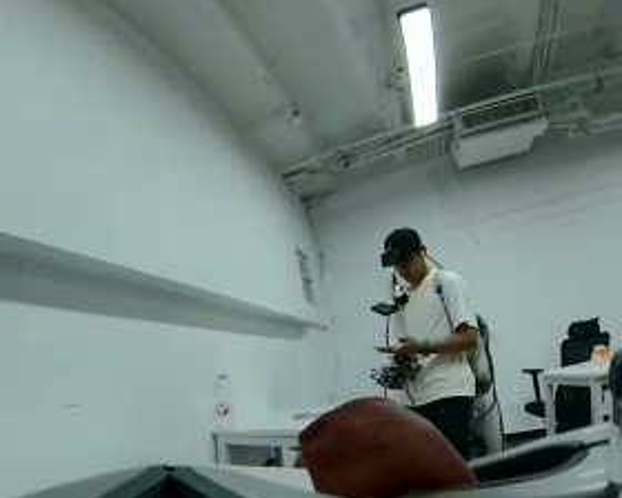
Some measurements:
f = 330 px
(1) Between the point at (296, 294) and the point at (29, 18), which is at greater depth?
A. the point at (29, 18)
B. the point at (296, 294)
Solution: B. the point at (296, 294)
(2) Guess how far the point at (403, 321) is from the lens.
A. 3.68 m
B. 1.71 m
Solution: B. 1.71 m
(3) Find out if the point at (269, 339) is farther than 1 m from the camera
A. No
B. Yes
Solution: B. Yes
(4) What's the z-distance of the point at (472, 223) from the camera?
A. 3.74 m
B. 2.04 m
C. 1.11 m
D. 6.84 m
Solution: A. 3.74 m
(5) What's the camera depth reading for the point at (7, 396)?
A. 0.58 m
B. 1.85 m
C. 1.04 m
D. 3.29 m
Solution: A. 0.58 m
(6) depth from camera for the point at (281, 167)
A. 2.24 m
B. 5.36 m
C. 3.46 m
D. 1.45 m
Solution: C. 3.46 m
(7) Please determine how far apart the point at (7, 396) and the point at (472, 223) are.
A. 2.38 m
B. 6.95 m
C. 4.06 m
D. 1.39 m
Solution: C. 4.06 m
